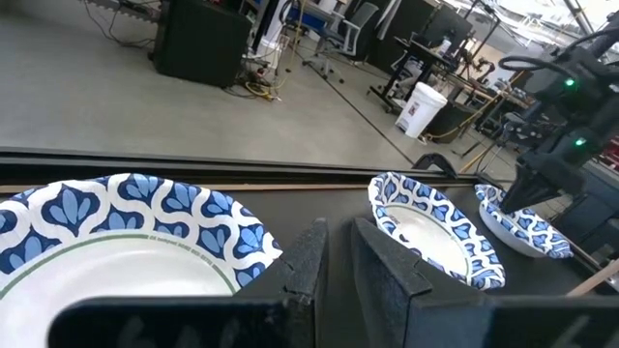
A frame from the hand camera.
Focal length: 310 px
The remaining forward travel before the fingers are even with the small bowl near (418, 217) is 30 cm.
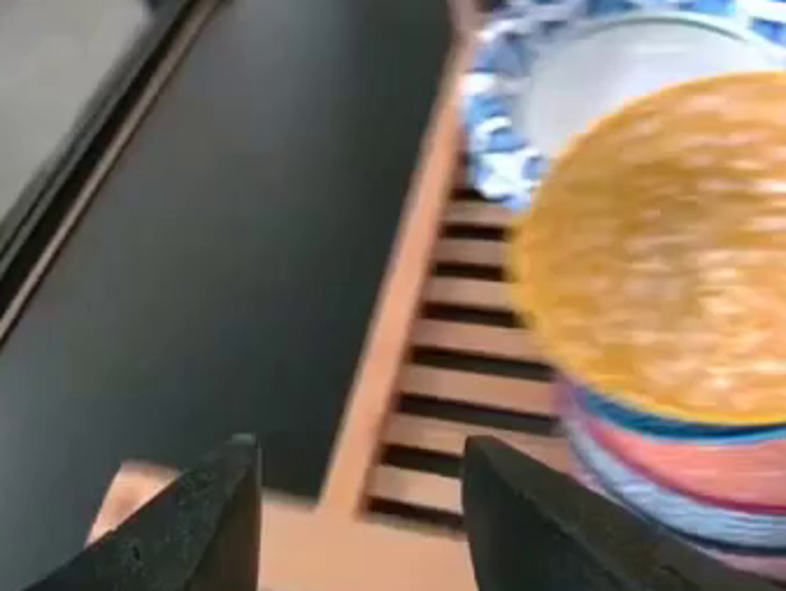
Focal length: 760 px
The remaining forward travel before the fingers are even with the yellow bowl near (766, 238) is 14 cm.
